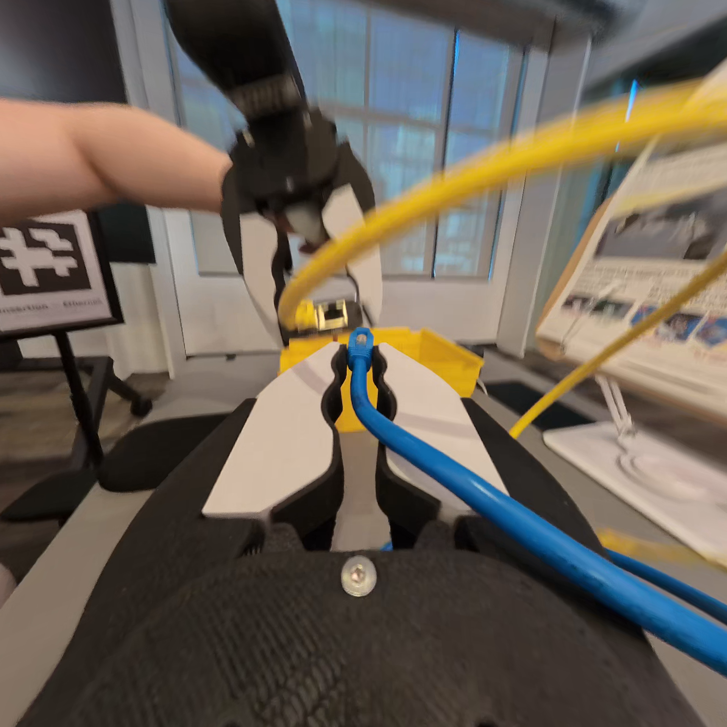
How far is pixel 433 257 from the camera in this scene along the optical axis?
321.9 cm

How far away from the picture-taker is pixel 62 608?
0.22 metres

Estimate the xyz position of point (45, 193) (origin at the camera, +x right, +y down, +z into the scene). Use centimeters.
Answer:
(-33.1, -17.7, 31.7)

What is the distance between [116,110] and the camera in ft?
1.04

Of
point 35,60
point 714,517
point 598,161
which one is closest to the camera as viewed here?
point 714,517

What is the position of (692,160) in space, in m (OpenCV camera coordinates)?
(0.356, -0.219, 0.330)

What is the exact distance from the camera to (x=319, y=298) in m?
2.98

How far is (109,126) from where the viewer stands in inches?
12.32

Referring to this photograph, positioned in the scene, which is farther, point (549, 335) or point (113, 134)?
point (549, 335)

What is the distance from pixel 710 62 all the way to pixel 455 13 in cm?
239.4

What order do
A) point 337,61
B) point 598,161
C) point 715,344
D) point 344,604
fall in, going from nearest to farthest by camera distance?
1. point 344,604
2. point 715,344
3. point 337,61
4. point 598,161

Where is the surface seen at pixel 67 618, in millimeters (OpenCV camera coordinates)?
(-204, 176, 211)

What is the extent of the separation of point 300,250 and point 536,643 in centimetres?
28.0

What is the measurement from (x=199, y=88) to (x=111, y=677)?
327.8 cm

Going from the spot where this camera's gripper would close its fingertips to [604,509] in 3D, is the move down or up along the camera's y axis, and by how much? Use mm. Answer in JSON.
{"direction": "down", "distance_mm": 161}

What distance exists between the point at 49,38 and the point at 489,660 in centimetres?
170.7

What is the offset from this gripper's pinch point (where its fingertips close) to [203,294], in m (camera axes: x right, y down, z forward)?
(-1.380, -0.588, 2.495)

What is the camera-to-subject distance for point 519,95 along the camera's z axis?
289.1cm

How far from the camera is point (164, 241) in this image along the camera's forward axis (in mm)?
2365

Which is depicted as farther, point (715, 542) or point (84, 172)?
point (84, 172)

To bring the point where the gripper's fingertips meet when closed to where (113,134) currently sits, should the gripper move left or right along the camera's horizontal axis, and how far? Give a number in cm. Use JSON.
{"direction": "left", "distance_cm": 25.5}

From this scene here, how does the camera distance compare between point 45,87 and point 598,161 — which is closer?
point 45,87

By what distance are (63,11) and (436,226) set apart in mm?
2772

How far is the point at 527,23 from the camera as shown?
8.701ft

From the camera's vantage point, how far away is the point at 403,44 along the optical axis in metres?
2.54

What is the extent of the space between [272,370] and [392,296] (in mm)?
2631

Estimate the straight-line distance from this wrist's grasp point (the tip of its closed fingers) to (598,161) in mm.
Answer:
4447
